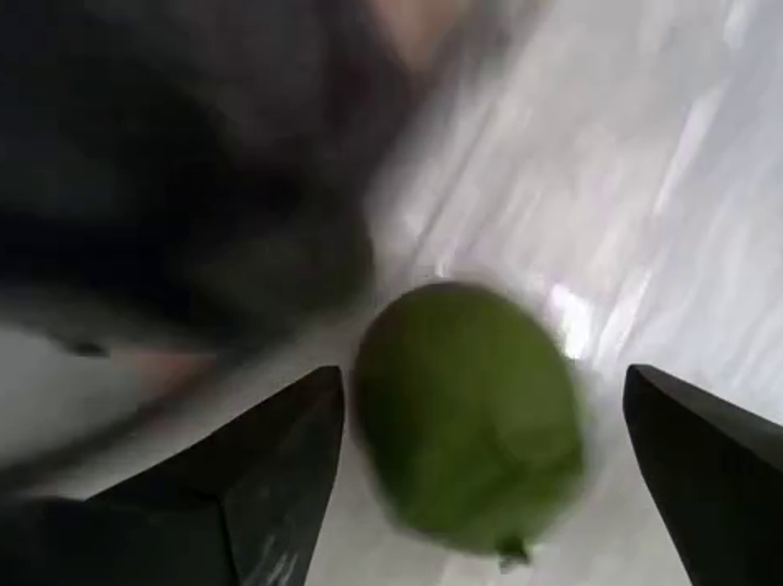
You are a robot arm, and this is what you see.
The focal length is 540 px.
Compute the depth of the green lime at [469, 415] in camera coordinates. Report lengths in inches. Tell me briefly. Depth: 4.0in.
